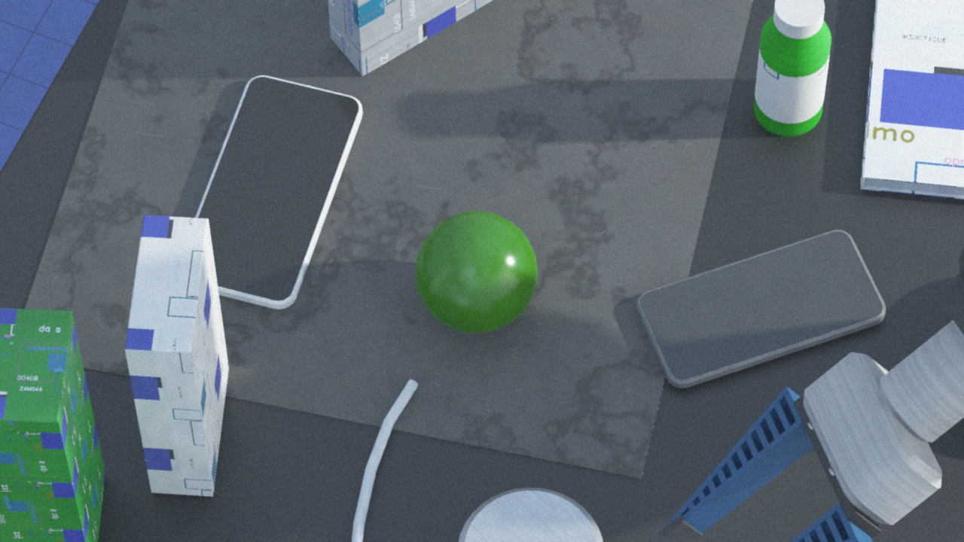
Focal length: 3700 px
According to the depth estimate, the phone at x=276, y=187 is 2.29 metres from the camera.
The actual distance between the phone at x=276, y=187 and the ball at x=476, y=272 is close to 0.17 metres.
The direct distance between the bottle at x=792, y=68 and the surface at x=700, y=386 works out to 0.20 metres.
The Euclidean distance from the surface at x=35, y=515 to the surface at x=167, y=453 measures 0.09 metres.
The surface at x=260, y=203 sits 2.28 metres from the camera.
